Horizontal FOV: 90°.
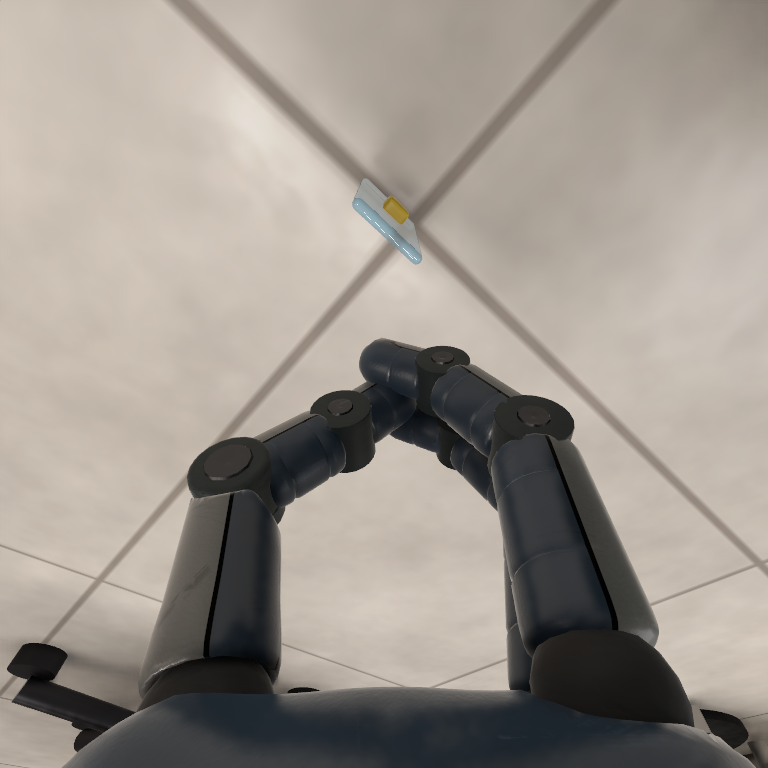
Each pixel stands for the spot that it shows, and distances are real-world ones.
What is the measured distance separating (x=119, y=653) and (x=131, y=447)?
0.520 m

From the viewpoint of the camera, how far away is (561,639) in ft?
0.147

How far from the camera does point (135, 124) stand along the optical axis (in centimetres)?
22.4

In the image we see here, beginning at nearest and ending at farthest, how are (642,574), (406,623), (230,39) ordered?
1. (230,39)
2. (642,574)
3. (406,623)

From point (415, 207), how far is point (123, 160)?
181mm

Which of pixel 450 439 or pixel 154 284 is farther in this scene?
pixel 154 284

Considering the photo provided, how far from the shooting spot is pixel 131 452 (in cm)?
37.7

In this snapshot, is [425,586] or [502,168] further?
[425,586]

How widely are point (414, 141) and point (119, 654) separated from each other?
2.856 feet

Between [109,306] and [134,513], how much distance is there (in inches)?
10.21

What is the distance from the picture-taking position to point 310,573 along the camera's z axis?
1.637 feet

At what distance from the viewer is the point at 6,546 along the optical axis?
471 millimetres

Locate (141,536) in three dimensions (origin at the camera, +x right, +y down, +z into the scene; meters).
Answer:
(-0.288, 0.181, 0.456)

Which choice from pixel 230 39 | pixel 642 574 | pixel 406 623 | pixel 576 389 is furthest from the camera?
pixel 406 623

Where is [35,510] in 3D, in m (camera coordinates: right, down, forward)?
(-0.390, 0.142, 0.430)

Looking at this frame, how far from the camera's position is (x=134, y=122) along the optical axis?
22.3 centimetres

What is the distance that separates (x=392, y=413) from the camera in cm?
10.1

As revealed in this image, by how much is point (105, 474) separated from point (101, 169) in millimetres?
297

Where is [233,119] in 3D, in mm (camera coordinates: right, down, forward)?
(-87, -153, 222)

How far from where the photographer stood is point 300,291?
11.06 inches

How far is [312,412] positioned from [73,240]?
10.89 inches

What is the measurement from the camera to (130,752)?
0.117ft

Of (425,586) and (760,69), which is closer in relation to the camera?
(760,69)
